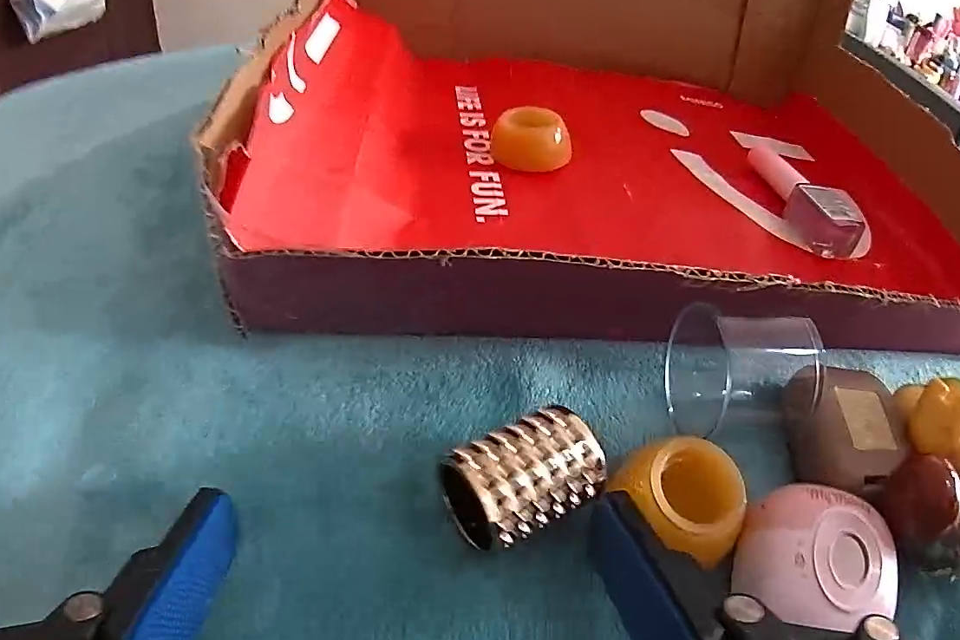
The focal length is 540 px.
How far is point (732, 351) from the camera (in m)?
0.112
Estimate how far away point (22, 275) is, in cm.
18.1
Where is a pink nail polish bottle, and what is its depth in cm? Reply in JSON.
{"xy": [819, 205], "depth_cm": 18.6}
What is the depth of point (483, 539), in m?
0.115
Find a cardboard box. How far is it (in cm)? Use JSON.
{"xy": [589, 305], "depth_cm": 13.6}
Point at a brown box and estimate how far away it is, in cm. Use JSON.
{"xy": [845, 422], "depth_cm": 11.7}
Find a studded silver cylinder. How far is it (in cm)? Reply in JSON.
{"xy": [524, 492], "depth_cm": 10.6}
